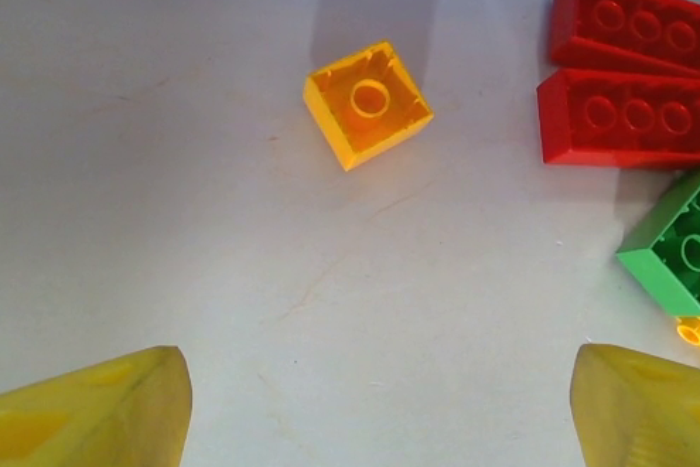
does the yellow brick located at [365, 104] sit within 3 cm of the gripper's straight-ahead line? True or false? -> true
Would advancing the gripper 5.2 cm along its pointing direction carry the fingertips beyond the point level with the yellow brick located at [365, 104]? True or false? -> false
